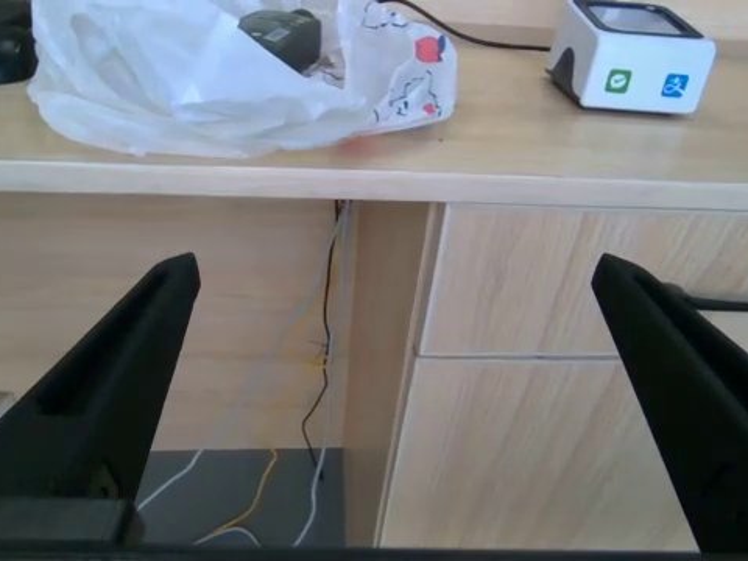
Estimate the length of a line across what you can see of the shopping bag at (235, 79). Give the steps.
Actual size ≈ 27.6 cm
Edge pixels: (31, 79), (457, 79)
Size in the image = 457 − 31 = 426 px
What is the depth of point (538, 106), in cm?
39.7
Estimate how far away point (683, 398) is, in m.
0.095
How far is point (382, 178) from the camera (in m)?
0.296
